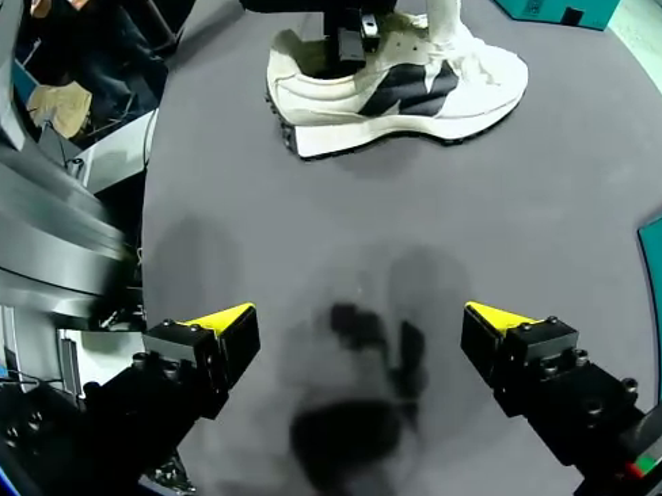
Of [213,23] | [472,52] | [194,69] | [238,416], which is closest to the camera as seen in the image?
[472,52]

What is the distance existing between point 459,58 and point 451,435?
35.7cm

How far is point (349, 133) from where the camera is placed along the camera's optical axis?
10.38 inches

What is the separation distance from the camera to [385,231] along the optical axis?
0.266m

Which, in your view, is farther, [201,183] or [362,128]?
[201,183]

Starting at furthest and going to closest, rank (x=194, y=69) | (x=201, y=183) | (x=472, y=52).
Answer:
(x=194, y=69) → (x=201, y=183) → (x=472, y=52)

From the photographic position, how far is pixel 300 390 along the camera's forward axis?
9.73 inches

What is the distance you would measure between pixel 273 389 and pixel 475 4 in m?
0.638

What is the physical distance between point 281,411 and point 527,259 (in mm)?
280

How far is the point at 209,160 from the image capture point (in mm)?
319

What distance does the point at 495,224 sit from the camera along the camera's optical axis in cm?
24.8

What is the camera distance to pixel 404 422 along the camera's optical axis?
22.5 centimetres

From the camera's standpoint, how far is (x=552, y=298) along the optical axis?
8.71 inches

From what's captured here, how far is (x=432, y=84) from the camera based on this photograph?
217 mm

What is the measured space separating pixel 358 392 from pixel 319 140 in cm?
24.2

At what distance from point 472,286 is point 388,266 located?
0.082m

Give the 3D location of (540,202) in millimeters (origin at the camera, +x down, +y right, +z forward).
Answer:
(-41, 220, 243)

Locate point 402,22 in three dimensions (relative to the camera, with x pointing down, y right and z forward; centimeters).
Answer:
(-20.2, 6.0, 19.4)

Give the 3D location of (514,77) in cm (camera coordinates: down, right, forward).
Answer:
(-17.9, 19.7, 22.2)

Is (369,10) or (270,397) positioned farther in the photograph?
(270,397)

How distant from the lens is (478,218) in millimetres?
253

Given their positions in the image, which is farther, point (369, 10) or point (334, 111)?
point (334, 111)

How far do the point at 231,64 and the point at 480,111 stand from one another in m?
0.362
